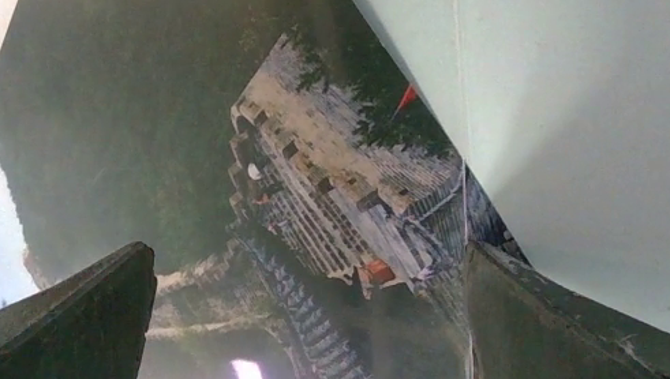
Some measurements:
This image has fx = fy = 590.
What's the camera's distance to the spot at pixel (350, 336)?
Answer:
7.3 inches.
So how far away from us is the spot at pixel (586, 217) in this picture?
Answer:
5.1 inches.
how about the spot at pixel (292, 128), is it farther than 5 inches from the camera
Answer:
Yes.
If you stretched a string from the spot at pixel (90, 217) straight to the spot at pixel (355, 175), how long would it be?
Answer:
6.1 inches.
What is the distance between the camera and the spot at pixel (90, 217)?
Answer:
10.3 inches.
